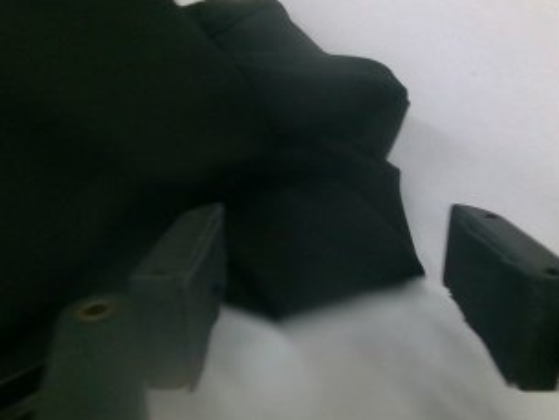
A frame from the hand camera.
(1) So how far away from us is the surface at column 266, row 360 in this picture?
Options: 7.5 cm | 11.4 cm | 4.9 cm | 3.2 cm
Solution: 11.4 cm
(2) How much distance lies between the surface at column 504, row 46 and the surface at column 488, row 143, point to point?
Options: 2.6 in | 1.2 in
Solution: 2.6 in
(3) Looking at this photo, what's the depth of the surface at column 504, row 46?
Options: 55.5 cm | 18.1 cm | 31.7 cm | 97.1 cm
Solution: 18.1 cm
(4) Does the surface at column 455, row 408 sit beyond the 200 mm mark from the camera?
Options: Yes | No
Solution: No
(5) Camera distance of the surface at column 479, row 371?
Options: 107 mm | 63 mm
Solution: 107 mm
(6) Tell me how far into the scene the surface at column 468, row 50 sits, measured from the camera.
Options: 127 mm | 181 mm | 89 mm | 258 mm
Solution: 181 mm
